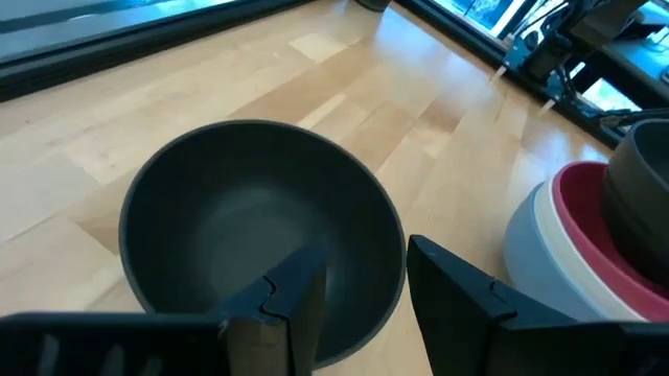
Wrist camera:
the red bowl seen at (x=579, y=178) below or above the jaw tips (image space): above
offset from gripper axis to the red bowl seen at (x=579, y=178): right 20.7 cm / down 3.6 cm
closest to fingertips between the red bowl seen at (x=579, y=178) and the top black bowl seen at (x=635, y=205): the top black bowl
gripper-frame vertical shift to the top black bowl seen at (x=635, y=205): down 2.6 cm
